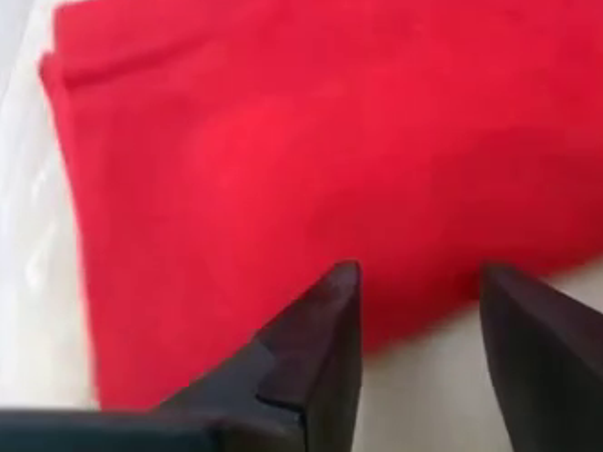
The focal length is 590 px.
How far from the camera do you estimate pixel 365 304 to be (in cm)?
12.1

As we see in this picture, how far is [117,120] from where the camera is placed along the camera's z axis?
6.05 inches

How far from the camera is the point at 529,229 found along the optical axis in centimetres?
11.3

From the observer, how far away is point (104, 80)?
0.16m

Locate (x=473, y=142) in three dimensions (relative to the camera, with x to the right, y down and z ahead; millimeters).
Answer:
(36, -17, 119)

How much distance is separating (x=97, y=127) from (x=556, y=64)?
11.2cm

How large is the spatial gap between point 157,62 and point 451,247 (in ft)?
0.30

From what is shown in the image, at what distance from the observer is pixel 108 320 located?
0.14 metres

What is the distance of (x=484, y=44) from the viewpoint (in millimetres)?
126

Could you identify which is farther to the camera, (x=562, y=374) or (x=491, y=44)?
(x=491, y=44)

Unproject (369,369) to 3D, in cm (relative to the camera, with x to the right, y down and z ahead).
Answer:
(1.4, 2.9, 12.0)

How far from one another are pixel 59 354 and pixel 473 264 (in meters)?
0.10

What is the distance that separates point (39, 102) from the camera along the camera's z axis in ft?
0.56

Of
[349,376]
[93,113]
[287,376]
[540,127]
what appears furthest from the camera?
[93,113]

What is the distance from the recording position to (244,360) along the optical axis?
70 millimetres

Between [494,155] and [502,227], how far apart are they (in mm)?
15

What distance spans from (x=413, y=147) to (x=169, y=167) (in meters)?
0.06

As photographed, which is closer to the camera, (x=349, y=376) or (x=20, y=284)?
(x=349, y=376)

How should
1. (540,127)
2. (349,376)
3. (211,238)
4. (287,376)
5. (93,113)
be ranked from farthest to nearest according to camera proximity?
(93,113)
(211,238)
(540,127)
(349,376)
(287,376)

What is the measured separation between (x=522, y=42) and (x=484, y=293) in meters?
0.06

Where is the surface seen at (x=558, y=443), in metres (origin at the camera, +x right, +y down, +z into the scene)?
(0.033, 0.028, 0.073)

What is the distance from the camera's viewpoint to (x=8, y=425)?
0.124 ft

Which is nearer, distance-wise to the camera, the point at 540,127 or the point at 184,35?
the point at 540,127
